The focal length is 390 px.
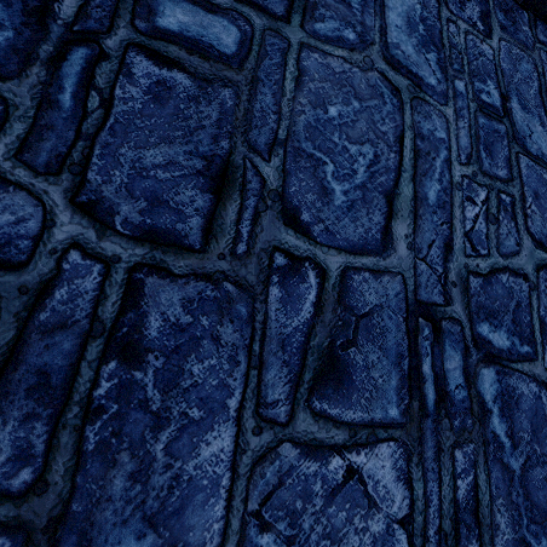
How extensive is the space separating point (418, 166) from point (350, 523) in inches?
57.8

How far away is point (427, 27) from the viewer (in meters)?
2.11

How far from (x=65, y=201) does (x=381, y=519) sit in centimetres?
138

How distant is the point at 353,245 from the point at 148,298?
0.78 meters

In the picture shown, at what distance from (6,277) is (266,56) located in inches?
48.6

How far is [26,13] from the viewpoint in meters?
1.24

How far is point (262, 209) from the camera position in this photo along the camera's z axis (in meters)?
1.39

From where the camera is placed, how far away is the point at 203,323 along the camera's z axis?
1.22 meters

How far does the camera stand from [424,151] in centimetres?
182

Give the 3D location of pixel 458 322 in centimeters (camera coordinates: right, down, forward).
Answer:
(80, 21, 162)

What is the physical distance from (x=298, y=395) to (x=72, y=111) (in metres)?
1.13

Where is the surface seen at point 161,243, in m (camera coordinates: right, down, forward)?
(-0.34, -0.10, 1.23)

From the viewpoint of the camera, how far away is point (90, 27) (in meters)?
1.31

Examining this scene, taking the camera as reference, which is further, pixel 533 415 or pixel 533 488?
pixel 533 415

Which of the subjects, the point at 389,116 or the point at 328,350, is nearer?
the point at 328,350

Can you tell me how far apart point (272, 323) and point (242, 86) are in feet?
3.03

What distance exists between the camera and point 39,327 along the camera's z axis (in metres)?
1.06

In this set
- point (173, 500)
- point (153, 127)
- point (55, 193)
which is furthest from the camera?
point (153, 127)

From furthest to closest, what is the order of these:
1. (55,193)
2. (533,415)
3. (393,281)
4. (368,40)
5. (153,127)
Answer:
(368,40) → (533,415) → (393,281) → (153,127) → (55,193)

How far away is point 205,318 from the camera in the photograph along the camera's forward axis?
1.22 metres

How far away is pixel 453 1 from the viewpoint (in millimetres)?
2298

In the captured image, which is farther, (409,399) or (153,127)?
(409,399)

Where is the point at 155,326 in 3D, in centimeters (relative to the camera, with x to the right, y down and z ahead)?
(-33, 15, 116)
